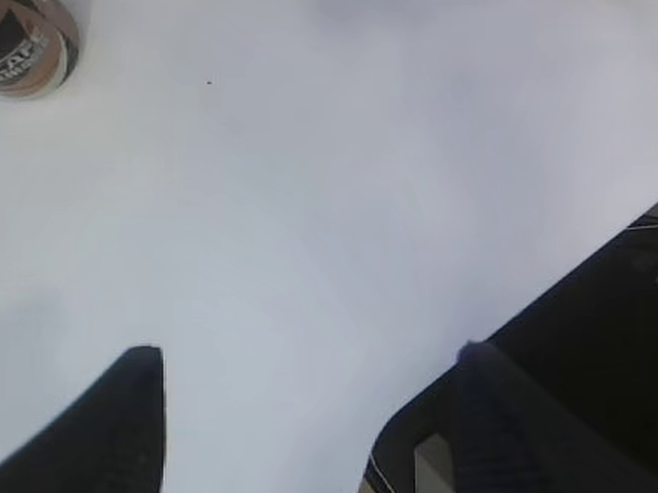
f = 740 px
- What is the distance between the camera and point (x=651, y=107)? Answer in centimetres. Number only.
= 39.2
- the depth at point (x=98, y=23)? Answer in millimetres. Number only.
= 382
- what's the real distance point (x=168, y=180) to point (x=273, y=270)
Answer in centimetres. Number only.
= 7.2
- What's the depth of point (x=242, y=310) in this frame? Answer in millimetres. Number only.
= 382
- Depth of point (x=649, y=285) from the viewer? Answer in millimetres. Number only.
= 810
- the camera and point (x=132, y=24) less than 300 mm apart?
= no
